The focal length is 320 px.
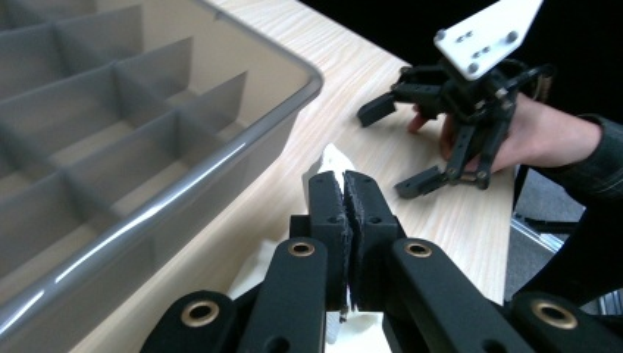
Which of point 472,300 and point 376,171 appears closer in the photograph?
point 472,300

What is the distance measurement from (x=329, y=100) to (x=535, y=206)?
1524 millimetres

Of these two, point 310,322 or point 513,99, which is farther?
point 513,99

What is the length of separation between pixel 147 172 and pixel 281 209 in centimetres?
9.6

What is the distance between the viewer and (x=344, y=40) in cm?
46.1

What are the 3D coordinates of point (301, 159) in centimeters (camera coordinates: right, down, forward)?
(-0.9, -1.5, 28.4)

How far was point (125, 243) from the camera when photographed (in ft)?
0.38

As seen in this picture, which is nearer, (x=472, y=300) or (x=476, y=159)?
(x=472, y=300)

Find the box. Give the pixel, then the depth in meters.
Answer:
[222, 156], 0.153 meters

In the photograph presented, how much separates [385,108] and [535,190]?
5.242 feet

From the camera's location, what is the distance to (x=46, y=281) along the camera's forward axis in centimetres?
9.9

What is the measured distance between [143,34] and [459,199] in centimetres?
33.8

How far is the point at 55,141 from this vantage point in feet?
0.69

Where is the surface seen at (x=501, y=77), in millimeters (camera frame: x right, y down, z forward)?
(147, -77, 244)

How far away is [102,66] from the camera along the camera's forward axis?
0.21 meters

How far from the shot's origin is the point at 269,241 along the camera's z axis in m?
0.22

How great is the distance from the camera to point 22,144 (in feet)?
0.54

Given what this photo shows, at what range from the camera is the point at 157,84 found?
0.26 m
